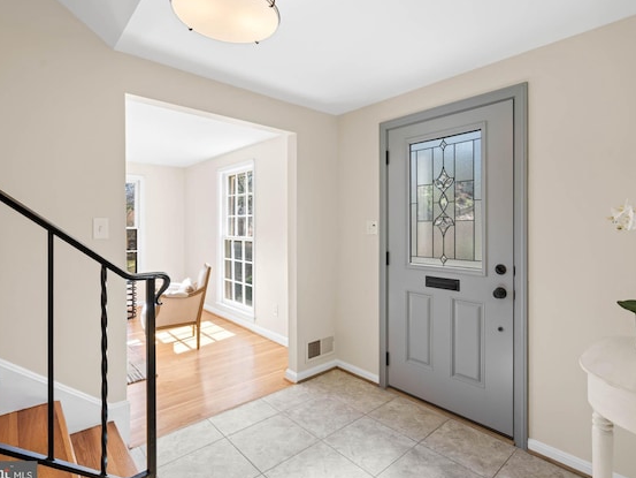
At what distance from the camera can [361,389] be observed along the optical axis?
2951mm

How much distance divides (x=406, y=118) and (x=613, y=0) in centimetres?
134

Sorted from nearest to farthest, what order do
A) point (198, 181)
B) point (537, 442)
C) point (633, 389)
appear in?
point (633, 389) < point (537, 442) < point (198, 181)

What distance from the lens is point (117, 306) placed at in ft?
7.04

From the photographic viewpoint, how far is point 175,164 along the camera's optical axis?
5907 millimetres

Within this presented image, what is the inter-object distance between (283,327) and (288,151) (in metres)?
2.12

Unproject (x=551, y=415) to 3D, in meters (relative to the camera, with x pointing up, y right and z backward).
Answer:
(-1.05, 1.40, -2.04)

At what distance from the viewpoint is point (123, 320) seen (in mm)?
2188

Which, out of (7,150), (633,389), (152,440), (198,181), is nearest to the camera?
(633,389)

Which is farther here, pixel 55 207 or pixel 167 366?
pixel 167 366

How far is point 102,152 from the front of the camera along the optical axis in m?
2.08

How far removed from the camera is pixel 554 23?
1.85 metres

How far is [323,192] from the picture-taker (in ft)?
10.8

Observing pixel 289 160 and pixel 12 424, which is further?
pixel 289 160

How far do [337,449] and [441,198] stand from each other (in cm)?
185

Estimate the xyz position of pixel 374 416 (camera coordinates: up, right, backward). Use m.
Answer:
(-1.30, 0.41, -2.52)

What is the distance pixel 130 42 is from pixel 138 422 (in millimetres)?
2490

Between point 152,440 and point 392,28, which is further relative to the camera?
point 392,28

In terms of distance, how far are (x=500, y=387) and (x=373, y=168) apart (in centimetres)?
193

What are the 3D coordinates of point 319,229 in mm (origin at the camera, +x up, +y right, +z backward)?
(87, 13, -3279)

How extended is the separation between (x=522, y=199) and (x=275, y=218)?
2.80 metres

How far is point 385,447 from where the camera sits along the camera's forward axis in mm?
2160

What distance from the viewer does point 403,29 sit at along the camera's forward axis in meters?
1.93
